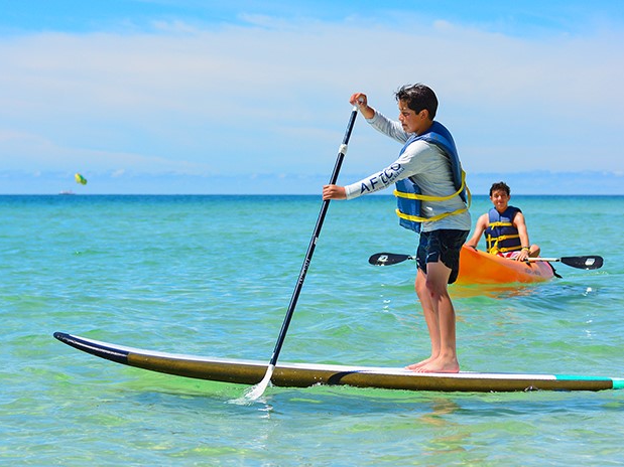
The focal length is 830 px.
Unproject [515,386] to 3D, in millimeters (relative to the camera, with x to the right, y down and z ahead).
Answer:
(1431, 1080, 5763)

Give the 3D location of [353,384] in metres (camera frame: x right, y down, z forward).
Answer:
(0.30, 1.08, 5.89)

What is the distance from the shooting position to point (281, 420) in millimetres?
5346

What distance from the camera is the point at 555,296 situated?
1139cm

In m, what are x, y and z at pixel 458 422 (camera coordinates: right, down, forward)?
(0.93, 1.20, 5.22)

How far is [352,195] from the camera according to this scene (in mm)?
5444

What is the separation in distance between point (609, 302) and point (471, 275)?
74.5 inches

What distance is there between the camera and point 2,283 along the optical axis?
1261cm

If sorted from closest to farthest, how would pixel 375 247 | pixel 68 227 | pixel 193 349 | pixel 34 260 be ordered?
pixel 193 349 < pixel 34 260 < pixel 375 247 < pixel 68 227

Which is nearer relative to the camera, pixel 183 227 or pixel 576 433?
pixel 576 433

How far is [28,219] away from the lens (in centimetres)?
4234

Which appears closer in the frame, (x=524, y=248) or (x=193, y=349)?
(x=193, y=349)

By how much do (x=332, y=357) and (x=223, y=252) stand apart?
1305 cm

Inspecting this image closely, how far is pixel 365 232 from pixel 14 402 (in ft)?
88.9

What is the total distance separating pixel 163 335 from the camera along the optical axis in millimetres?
8462

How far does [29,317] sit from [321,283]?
16.5 feet

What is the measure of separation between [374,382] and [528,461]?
1.59 metres

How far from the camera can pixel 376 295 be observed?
38.3ft

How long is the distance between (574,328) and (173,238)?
19286 mm

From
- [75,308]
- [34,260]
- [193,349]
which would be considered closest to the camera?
[193,349]

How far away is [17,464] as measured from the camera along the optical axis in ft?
14.8

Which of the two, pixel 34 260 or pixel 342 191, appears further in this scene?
pixel 34 260

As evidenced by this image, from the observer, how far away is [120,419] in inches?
212
